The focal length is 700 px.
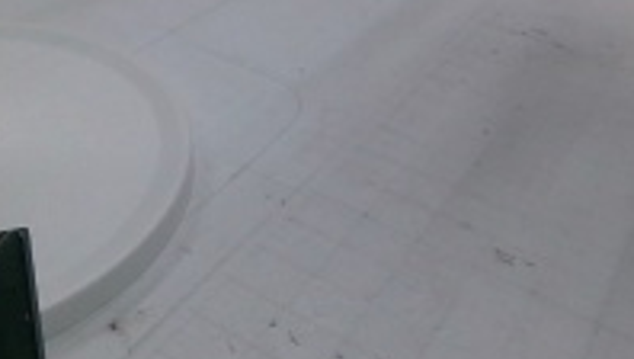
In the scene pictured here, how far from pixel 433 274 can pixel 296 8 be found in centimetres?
22.0

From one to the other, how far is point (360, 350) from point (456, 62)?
21.0 cm

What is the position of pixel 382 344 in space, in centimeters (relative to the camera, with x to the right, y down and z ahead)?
(2.2, 5.6, 23.2)

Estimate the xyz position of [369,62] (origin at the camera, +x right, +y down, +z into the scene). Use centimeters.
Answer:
(2.8, -6.3, 38.0)

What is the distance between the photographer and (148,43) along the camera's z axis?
0.38 m

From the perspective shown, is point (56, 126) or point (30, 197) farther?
point (56, 126)

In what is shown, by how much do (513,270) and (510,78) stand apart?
0.486 feet

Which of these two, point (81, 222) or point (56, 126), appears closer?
point (81, 222)

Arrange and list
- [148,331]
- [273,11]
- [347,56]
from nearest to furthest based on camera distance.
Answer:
[148,331], [347,56], [273,11]

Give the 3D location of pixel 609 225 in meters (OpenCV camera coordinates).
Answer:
(0.123, 0.020, 0.292)

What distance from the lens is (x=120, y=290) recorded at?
0.782ft

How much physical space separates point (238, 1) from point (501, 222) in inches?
8.72

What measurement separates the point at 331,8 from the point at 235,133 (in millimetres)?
143

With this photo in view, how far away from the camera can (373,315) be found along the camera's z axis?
0.793 ft

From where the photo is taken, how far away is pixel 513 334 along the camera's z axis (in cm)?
24.1

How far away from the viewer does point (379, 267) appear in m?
0.26

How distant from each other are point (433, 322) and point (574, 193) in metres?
0.11

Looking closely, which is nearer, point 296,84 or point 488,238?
point 488,238

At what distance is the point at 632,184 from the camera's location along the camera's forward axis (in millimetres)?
316

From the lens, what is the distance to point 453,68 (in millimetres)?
382

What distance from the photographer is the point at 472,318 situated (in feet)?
0.80

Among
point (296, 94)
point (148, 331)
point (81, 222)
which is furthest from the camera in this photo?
point (296, 94)

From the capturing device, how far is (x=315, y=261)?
10.21 inches
